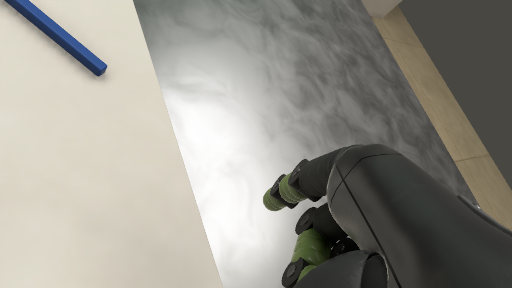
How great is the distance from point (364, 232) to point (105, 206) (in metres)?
0.225

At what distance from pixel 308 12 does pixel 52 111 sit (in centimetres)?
49.9

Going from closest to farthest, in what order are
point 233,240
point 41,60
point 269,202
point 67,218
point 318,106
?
point 269,202 < point 67,218 < point 41,60 < point 233,240 < point 318,106

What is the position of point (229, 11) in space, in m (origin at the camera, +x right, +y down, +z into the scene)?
(-0.037, -0.187, 0.530)

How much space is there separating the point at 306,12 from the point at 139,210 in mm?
502

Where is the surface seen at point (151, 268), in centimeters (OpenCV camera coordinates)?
(-7.6, 9.1, 27.5)

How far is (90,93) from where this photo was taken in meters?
0.316

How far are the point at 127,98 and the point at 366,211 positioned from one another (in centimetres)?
27.7

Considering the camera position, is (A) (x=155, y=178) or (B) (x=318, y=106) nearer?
(A) (x=155, y=178)

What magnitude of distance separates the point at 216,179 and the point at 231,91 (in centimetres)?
12.5

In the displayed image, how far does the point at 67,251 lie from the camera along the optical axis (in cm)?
24.9

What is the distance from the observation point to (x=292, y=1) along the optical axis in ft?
2.143

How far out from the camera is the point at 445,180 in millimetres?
656

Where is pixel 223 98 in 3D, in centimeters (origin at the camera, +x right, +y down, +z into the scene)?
(-3.8, -5.3, 43.7)

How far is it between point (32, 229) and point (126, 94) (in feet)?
0.456

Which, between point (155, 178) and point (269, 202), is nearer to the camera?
point (269, 202)

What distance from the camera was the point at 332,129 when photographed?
534mm

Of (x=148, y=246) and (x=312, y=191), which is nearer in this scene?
(x=312, y=191)

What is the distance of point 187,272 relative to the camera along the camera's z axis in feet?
0.948

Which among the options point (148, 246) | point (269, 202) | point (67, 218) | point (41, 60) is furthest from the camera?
point (41, 60)

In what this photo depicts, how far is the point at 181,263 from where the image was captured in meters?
0.290

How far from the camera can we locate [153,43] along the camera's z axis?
416 mm

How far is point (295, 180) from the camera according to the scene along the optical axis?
0.590ft
